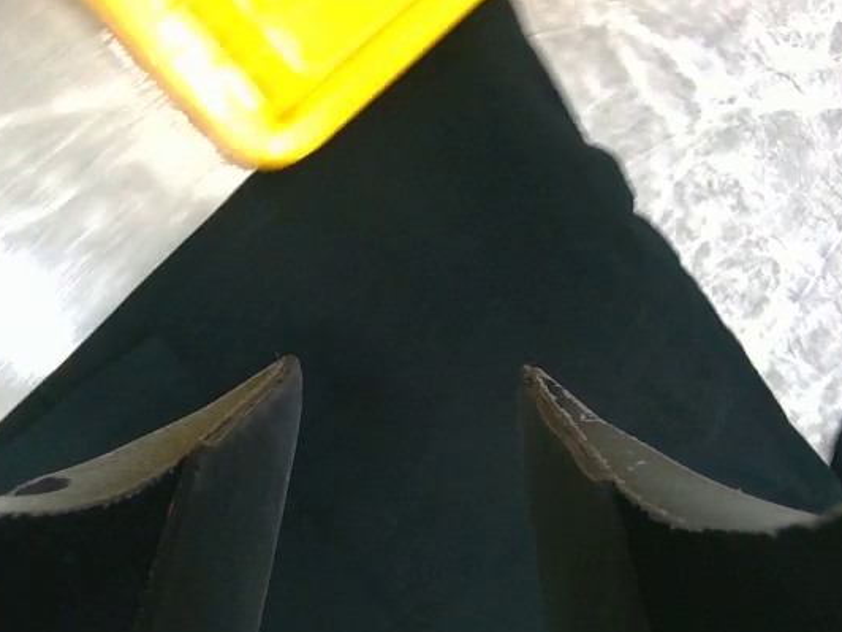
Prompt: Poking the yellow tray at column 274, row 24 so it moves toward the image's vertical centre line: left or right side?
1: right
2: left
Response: 2: left

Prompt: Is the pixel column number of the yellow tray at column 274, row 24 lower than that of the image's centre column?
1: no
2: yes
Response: 2: yes

